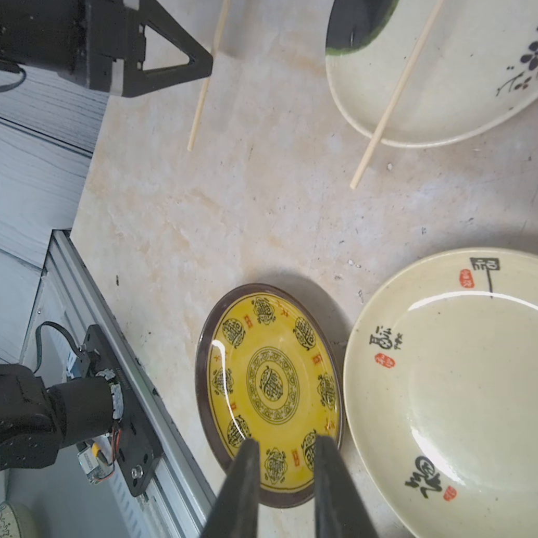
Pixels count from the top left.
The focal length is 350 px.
**Relative to my gripper, is the yellow plate at x=265, y=376 on the left or the right?**
left

**In the left-right direction, how far is the stick at x=428, y=26 from the fingers (m)?**
0.080 meters to the right

**Estimate the left/right move needed to align the gripper with the cream plate at x=525, y=417. In m, please.**
0.117 meters to the right

**Question for the scene: gripper goes 0.4 meters ahead in its facing direction — is the yellow plate at x=265, y=376 still beyond it?**
no

**In the picture from the camera on the wrist, what's the up/down difference between the stick at x=428, y=26 and the gripper's direction line (m)?**
0.103 meters up

